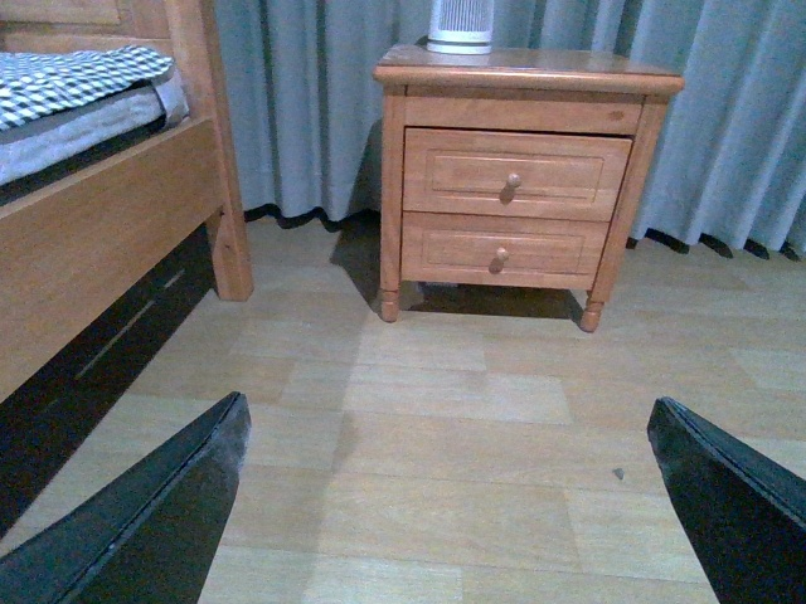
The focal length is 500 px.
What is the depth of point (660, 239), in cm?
143.6
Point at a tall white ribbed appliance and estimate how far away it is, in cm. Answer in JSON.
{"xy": [460, 30], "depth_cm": 83.0}
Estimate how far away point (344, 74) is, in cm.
110.7
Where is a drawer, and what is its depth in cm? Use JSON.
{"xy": [460, 170], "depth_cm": 84.2}
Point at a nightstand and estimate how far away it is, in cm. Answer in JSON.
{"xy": [519, 150], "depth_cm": 82.0}
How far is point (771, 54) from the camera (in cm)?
105.8
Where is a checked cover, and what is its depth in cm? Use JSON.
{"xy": [40, 84], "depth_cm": 55.8}
